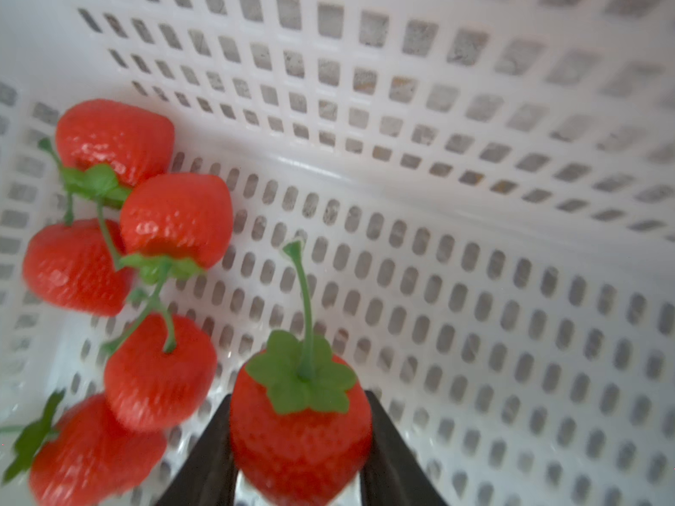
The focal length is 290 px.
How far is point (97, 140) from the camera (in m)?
0.104
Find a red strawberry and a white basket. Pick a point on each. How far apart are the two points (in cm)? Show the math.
Red strawberry: at (156, 383), depth ≈ 9.9 cm
White basket: at (486, 146), depth ≈ 8.7 cm
Gap in the image plane ≈ 12.9 cm
Depth gap = 9.9 − 8.7 = 1.2 cm
Straight-line distance = √(gap in the image plane² + depth gap²) = √(12.9² + 1.2²) = 13.0 cm
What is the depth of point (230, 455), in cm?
6.8
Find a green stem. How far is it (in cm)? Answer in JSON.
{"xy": [44, 143], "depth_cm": 11.3}
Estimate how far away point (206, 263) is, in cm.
10.9
